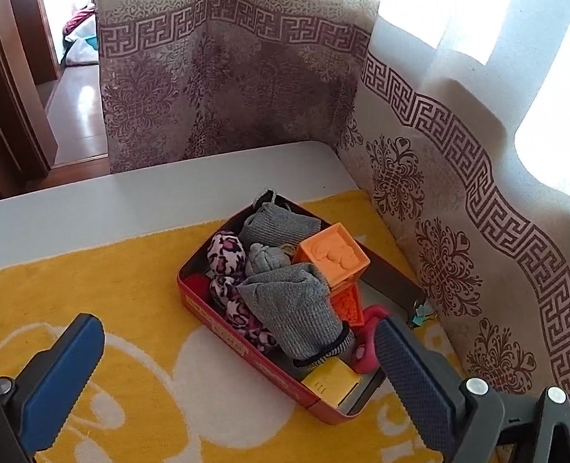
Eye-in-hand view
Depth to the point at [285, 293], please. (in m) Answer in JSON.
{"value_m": 0.259}

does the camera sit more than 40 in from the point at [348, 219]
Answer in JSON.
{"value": false}

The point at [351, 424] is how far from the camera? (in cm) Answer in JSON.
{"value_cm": 30.9}

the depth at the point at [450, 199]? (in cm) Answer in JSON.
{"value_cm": 33.3}

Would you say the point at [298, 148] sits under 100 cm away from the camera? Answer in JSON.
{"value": true}

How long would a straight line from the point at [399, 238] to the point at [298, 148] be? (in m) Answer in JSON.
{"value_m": 0.252}

